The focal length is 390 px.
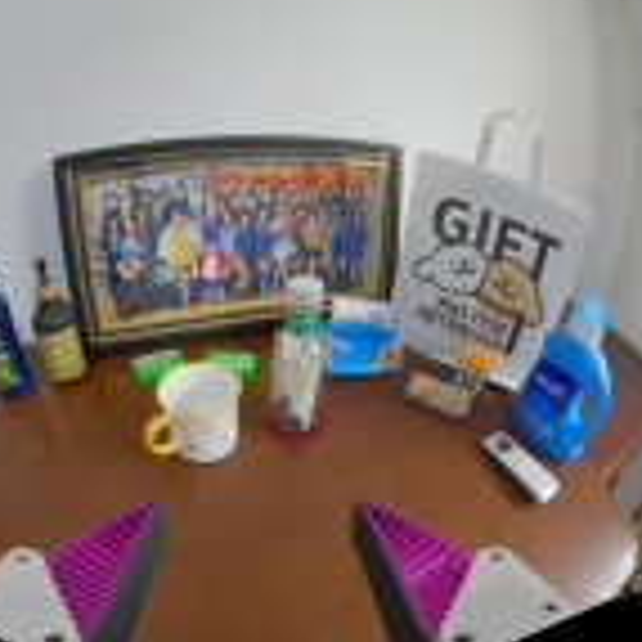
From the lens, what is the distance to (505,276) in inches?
22.58

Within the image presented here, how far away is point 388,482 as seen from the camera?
1.470 feet

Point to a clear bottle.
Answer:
[303,352]

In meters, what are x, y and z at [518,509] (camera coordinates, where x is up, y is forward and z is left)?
(-0.233, 0.419, -0.268)

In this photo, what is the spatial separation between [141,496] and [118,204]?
43.2cm

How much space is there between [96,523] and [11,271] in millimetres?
472

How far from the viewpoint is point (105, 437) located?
444 millimetres

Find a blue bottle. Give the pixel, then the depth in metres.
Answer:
(567, 383), 0.474 metres

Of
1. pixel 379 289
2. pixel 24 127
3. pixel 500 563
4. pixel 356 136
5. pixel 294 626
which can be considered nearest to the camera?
pixel 500 563

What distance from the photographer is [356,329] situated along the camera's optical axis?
1.981 ft

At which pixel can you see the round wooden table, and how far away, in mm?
(253,576), 321 mm

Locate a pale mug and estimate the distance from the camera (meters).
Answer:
(199, 415), 0.389 meters

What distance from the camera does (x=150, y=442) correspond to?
1.262ft

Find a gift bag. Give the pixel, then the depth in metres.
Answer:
[491, 271], 0.584 metres

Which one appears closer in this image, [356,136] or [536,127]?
[536,127]

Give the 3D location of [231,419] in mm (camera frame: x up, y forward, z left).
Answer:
(-113, 431, 101)

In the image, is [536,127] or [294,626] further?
[536,127]

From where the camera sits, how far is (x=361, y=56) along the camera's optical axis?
2.033 feet

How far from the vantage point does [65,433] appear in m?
0.435

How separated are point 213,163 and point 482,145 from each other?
42.1cm

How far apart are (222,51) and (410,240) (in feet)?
1.481

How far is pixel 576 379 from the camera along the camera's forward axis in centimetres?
46.1
